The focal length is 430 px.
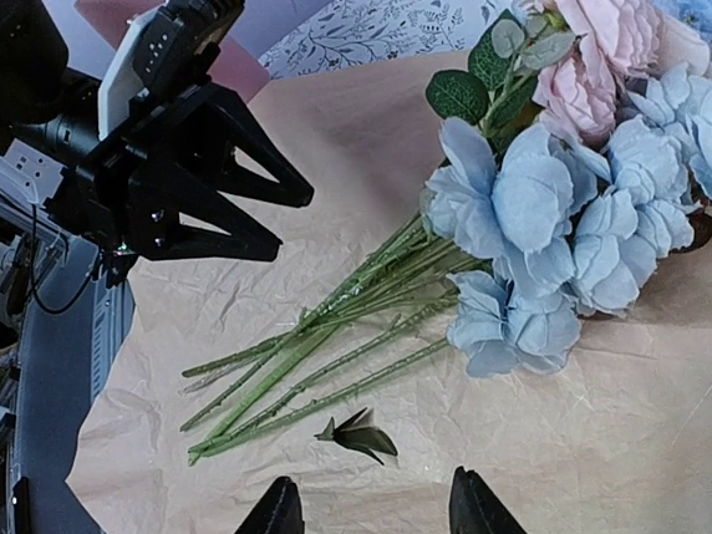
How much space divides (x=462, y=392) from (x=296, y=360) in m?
0.125

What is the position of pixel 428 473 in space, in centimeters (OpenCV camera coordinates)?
(3.9, 11.2, 20.9)

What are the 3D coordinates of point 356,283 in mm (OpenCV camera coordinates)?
(0, 10, 252)

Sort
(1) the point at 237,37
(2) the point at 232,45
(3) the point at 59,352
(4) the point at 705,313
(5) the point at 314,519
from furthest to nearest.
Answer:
(1) the point at 237,37, (3) the point at 59,352, (2) the point at 232,45, (5) the point at 314,519, (4) the point at 705,313

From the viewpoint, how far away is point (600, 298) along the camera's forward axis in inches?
6.25

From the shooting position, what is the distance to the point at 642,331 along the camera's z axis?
18.6 centimetres

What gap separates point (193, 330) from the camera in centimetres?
37.4

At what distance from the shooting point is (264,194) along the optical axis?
0.242 meters

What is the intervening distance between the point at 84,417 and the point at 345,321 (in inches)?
16.40

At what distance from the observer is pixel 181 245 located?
0.691ft

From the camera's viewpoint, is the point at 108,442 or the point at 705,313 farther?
the point at 108,442

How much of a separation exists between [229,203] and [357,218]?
0.151 meters

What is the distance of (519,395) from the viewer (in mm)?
209

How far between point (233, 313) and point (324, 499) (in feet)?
0.602

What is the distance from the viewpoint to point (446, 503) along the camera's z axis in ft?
0.611

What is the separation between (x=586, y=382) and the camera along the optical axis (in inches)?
7.59

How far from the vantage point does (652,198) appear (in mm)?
145

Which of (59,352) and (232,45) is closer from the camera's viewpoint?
(232,45)

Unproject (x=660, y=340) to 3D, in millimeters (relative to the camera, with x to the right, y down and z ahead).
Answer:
(158, 37, 179)

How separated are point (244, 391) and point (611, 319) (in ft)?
0.864

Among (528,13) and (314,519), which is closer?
(528,13)

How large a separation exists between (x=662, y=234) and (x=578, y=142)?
54mm

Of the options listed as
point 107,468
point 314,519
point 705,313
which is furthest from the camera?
point 107,468
